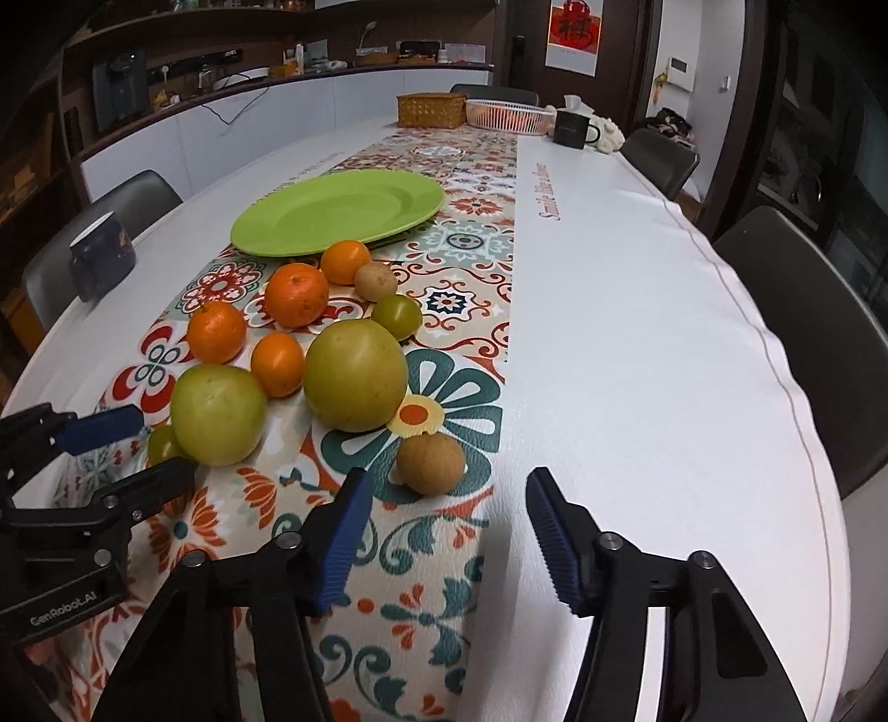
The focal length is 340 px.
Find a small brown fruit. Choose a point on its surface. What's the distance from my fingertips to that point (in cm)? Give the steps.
Where the fingertips would meet: pixel (452, 476), depth: about 12.9 cm
Small brown fruit: pixel (430, 462), depth: about 13.0 cm
Forward = object depth - fingertip depth = 13.0 - 12.9 = 0.1 cm
Right of the fingertips: about -0.8 cm
Down from the fingertips: about -0.6 cm
Straight-line distance = sqrt(forward^2 + right^2 + down^2) = sqrt(0.1^2 + (-0.8)^2 + (-0.6)^2) = 1.0 cm
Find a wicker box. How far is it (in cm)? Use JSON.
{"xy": [420, 109], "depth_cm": 67.3}
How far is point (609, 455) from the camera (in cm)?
15.6
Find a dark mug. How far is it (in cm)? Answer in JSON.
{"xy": [571, 126], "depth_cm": 62.4}
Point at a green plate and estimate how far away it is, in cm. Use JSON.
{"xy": [365, 206], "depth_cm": 31.6}
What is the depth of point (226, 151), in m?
0.869
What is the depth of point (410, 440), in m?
0.137
